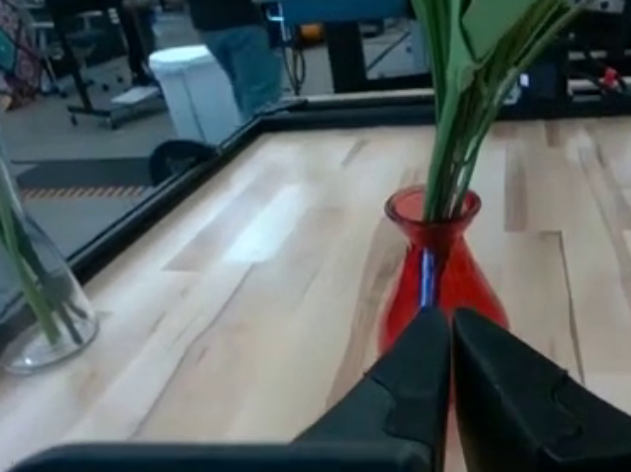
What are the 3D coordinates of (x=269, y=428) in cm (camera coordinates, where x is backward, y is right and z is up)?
(-28.0, -2.2, -9.6)

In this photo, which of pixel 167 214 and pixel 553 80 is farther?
pixel 553 80

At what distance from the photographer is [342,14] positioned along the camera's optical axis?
3.276 feet

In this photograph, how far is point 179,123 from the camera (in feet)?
10.912

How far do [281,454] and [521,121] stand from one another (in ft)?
2.141

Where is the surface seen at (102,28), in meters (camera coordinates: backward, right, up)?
(-4.746, -1.704, 1.698)

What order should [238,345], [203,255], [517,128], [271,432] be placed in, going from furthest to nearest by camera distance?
[517,128] > [203,255] > [238,345] > [271,432]

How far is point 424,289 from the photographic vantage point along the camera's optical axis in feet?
0.801

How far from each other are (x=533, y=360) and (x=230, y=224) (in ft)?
1.434

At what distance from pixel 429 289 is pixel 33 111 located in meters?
5.641

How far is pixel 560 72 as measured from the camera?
1.965 ft

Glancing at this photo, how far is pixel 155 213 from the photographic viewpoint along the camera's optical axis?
53.4 cm

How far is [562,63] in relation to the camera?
59.4 centimetres

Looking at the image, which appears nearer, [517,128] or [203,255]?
[203,255]

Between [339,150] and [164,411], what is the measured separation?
0.390 metres

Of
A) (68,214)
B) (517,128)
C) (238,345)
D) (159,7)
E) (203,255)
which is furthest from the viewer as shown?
(159,7)

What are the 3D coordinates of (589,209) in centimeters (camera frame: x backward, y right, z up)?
(-41.2, 21.8, 2.1)

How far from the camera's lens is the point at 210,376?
0.324 meters

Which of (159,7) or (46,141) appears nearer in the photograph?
(46,141)

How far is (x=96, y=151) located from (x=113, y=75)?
4.705ft

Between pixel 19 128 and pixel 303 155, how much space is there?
4.721m

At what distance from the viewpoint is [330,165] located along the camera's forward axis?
0.590 meters

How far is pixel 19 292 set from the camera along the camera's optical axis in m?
0.347
